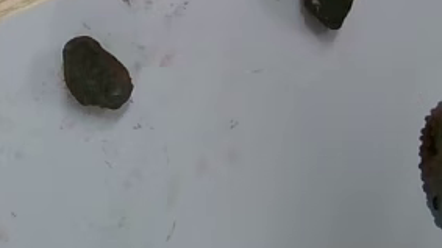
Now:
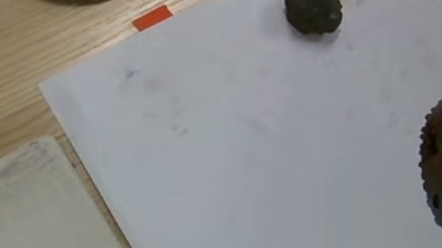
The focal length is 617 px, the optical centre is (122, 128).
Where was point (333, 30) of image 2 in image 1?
[119, 105]
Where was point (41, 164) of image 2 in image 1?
out of view
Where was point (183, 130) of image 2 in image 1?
out of view
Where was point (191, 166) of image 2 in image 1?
out of view
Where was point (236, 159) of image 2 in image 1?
out of view
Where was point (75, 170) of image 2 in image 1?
out of view
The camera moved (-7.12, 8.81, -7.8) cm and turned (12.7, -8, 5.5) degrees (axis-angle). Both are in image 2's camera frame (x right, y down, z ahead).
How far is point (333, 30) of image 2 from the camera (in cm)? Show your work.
In image 1: (119, 105)
Lens distortion: small
Without the rotation = (119, 105) rotated by (-12.7, 8, -5.5) degrees = (211, 240)
Disparity in y = 240 - 30 = 210 px
Pixels from centre = 240 - 128 = 112 px
Depth = (focal length * move down - pixels from centre * move ahead) / disparity = (617 * 8.81 - 112 * (-7.8)) / 210 = (5435.77 - (-873.6)) / 210 = 6309.37 / 210 = 30.0 cm
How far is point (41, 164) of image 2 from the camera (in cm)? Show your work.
In image 1: out of view, so can't triangulate
Depth by eye ~ 26.6 cm
